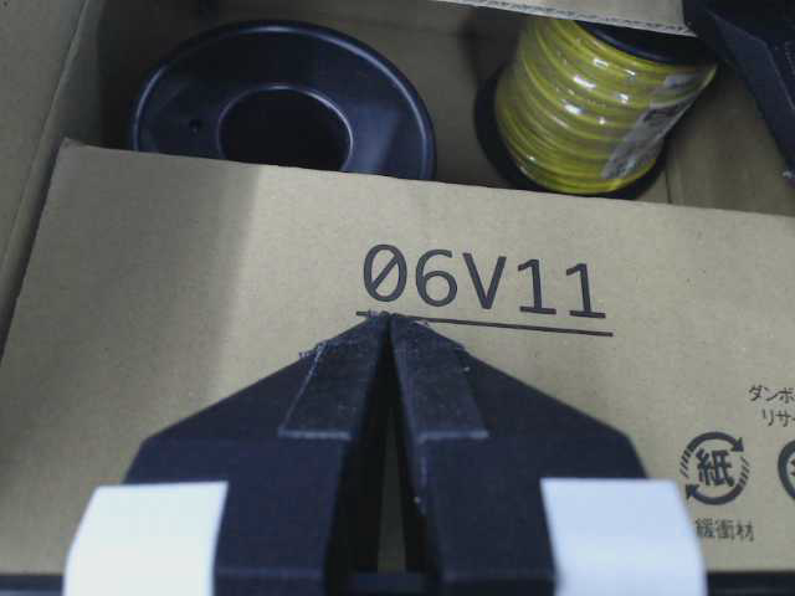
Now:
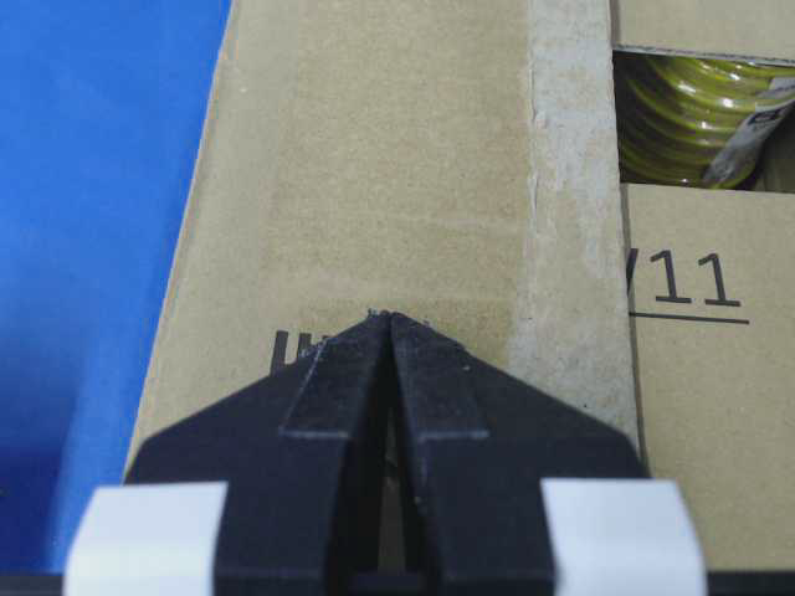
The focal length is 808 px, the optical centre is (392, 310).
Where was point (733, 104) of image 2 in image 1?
[628, 100]
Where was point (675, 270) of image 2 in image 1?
[542, 279]
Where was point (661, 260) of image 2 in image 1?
[528, 269]
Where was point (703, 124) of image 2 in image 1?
[600, 119]
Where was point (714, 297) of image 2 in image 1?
[580, 308]
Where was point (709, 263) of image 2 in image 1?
[577, 273]
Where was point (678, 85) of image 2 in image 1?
[574, 78]
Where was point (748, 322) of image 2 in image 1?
[611, 334]
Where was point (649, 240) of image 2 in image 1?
[517, 248]
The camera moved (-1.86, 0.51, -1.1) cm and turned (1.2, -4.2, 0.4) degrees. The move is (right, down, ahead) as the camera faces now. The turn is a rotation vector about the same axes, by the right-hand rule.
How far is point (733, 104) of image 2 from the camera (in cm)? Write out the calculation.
In image 1: (628, 100)
Lens distortion: small
Corrected for the turn = (628, 100) rotated by (-1.2, 4.2, -0.4) degrees = (691, 111)
Shift in x = 691 - 733 = -42 px
Pixels from centre = 691 - 392 = 299 px
Depth = (focal length × move right - pixels from centre × move ahead) / shift = (808 × (-1.86) - 299 × (-1.1)) / (-42) = (-1502.88 - (-328.9)) / (-42) = -1173.98 / (-42) = 28.0 cm
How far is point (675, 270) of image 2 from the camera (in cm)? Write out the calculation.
In image 1: (542, 279)
Lens distortion: small
Corrected for the turn = (542, 279) rotated by (-1.2, 4.2, -0.4) degrees = (604, 294)
Shift in x = 604 - 675 = -71 px
Pixels from centre = 604 - 392 = 212 px
Depth = (focal length × move right - pixels from centre × move ahead) / shift = (808 × (-1.86) - 212 × (-1.1)) / (-71) = (-1502.88 - (-233.2)) / (-71) = -1269.68 / (-71) = 17.9 cm
